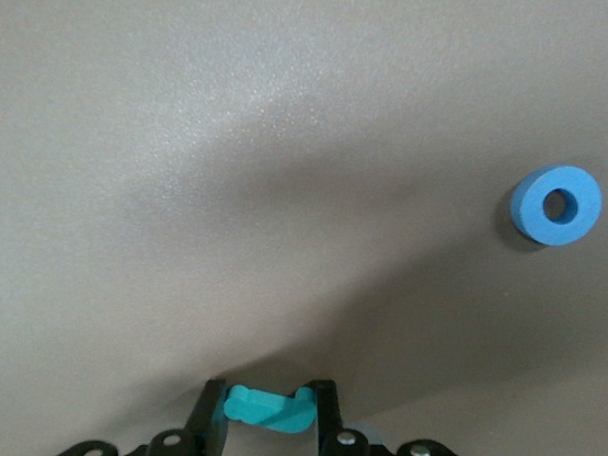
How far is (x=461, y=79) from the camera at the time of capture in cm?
13.5

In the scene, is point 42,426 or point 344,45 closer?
point 344,45

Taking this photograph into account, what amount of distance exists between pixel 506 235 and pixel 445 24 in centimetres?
7.0

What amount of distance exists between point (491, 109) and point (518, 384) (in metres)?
0.097

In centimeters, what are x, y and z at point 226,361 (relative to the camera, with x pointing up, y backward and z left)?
(-4.9, -15.2, 2.8)

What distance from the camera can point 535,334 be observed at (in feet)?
0.488

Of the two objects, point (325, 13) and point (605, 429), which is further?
point (605, 429)

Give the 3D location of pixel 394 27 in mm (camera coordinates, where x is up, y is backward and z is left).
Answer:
(61, -133, -28)

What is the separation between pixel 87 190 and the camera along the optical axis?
0.143 meters

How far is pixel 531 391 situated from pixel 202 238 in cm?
13.0

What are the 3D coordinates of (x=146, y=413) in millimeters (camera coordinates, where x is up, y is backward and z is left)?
(-70, -156, 60)

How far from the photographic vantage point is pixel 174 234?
0.145 metres

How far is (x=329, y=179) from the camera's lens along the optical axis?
0.462 feet

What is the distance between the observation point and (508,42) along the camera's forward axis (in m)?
0.133

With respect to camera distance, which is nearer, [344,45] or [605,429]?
[344,45]

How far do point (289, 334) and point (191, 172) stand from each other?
66mm

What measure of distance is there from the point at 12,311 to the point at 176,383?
0.214 ft

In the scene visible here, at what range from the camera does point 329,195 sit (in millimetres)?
142

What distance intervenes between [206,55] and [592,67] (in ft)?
0.394

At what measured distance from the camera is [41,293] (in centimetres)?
14.9

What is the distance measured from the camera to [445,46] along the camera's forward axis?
0.133 meters
